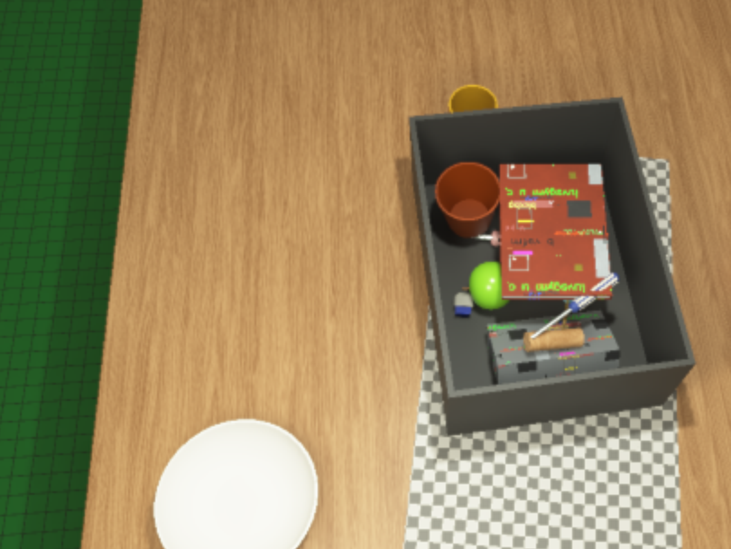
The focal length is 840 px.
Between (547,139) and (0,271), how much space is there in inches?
55.34

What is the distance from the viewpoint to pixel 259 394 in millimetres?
1168

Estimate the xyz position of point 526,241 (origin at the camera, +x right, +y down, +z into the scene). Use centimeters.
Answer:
(21.3, -4.5, 109.4)

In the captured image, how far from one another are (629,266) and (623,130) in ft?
0.640

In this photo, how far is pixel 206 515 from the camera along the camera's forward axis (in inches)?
43.24

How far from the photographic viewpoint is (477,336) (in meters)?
1.173

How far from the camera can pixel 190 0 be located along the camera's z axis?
4.875 ft

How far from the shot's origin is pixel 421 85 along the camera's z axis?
1.377 metres

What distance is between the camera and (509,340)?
1.107 m

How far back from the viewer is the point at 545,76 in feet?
4.488

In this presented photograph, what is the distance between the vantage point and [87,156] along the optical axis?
86.75 inches

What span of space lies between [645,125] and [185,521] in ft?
2.940

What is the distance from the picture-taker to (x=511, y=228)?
110.6 centimetres

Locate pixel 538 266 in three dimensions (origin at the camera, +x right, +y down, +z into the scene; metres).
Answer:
(0.226, -0.011, 1.074)

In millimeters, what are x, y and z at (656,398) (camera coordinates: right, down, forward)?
(386, 165, 1070)
